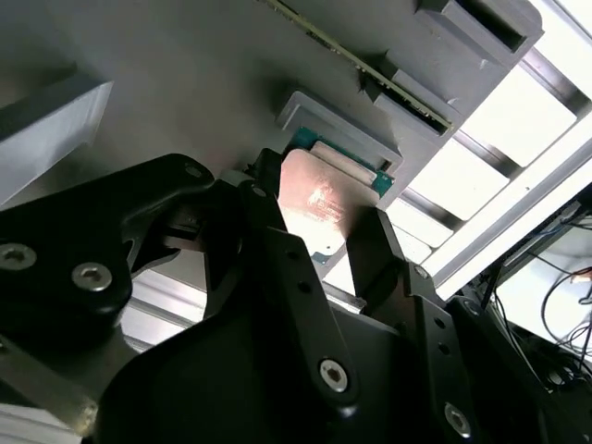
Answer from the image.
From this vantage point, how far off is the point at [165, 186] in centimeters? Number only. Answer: 9.5
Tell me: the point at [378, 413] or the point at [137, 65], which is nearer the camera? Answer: point at [378, 413]
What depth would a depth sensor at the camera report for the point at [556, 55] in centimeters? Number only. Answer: 15.6
